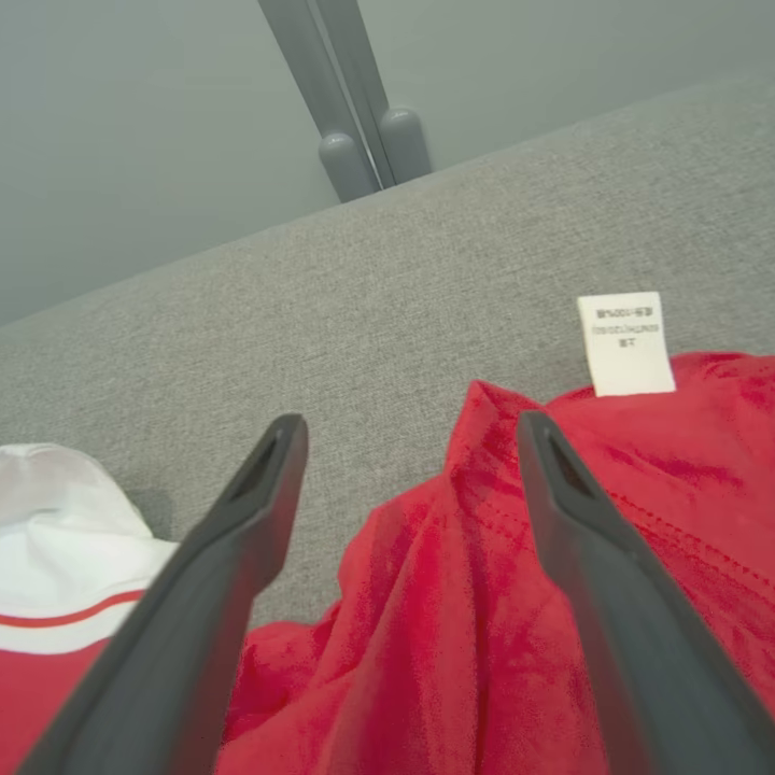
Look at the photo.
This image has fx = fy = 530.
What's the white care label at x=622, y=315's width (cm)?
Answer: 2.5
